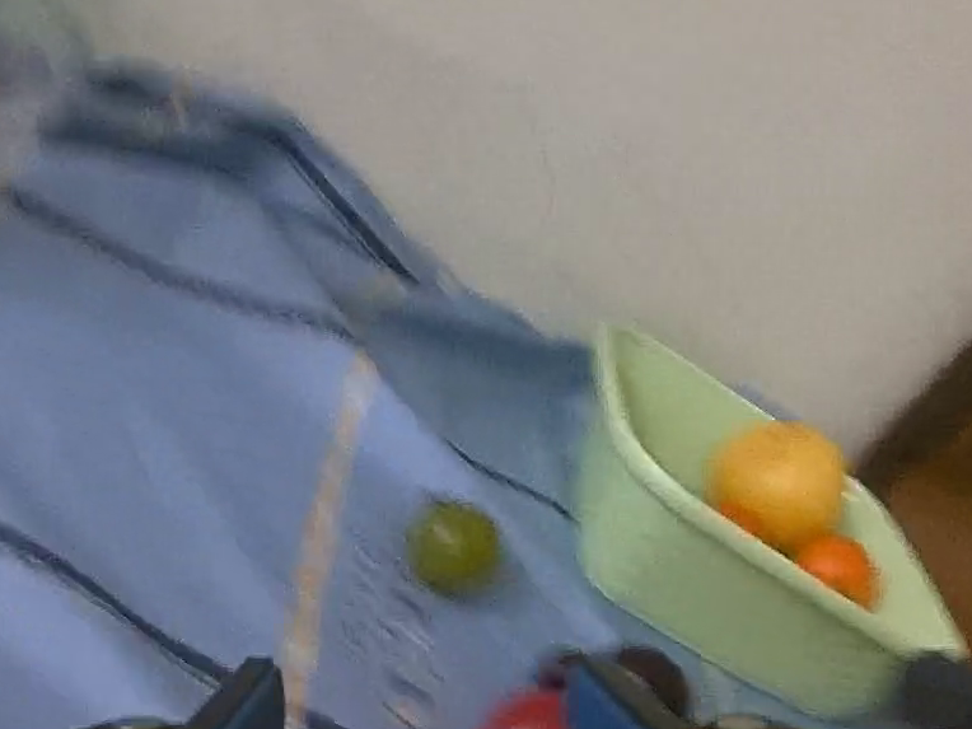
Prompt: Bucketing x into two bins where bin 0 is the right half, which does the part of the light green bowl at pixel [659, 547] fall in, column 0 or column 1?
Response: column 0

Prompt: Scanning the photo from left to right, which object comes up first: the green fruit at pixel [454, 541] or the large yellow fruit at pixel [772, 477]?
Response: the green fruit

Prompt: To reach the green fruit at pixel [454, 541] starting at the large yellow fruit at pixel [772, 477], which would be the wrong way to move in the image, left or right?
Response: right

